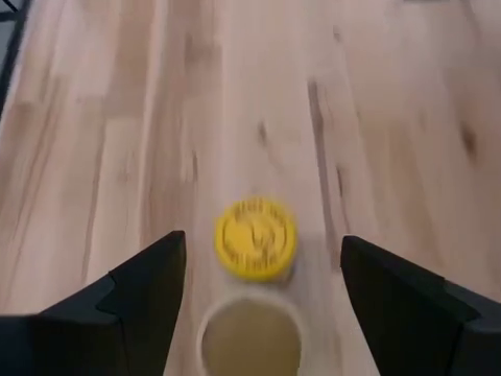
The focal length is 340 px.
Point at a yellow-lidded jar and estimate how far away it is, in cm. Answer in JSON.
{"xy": [255, 235], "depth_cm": 19.1}
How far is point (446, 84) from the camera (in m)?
0.33
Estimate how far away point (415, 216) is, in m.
0.29
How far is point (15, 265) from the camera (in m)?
0.33
